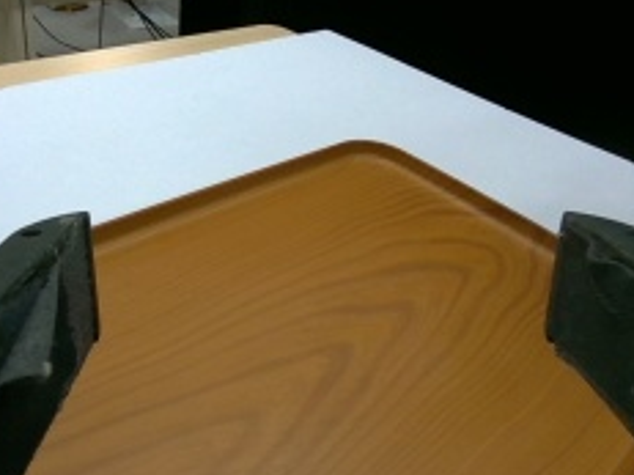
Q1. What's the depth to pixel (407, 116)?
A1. Roughly 0.540 m from the viewpoint.

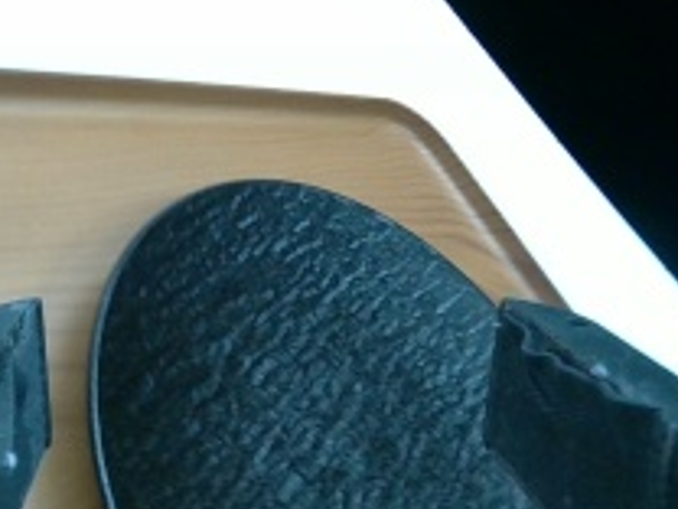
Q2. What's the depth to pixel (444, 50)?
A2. Roughly 0.554 m from the viewpoint.

